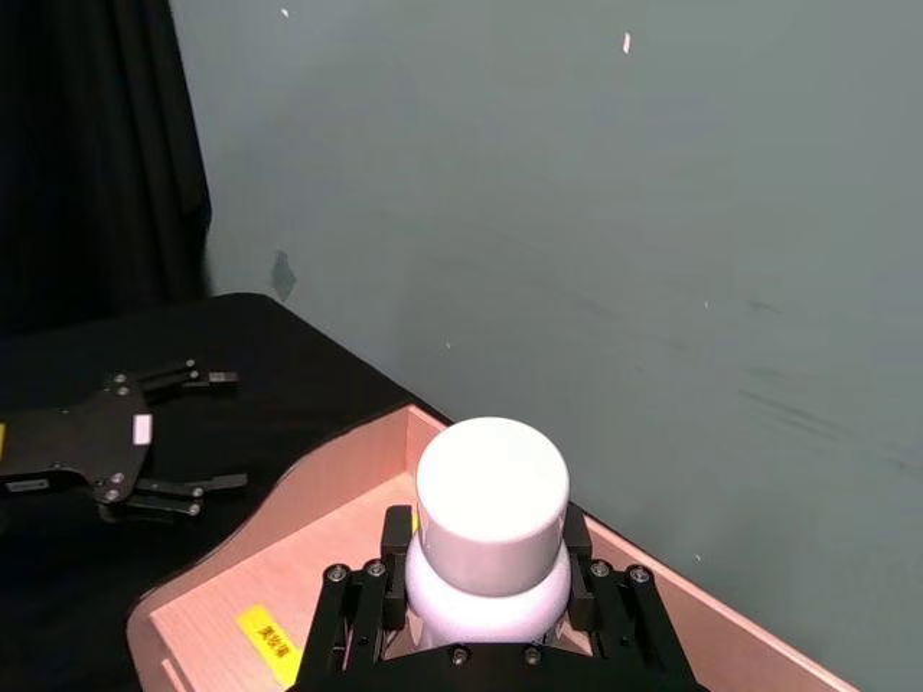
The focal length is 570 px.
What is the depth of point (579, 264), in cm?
44.5
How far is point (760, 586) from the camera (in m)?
0.410
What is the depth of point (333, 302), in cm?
73.0
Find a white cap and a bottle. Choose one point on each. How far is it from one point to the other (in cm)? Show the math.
White cap: at (492, 476), depth: about 12.4 cm
Bottle: at (488, 565), depth: about 11.6 cm
Difference in the image plane: about 1.7 cm
Depth difference = 12.4 - 11.6 = 0.8 cm
Distance = sqrt(difference in the image plane^2 + depth difference^2) = sqrt(1.7^2 + 0.8^2) = 1.9 cm
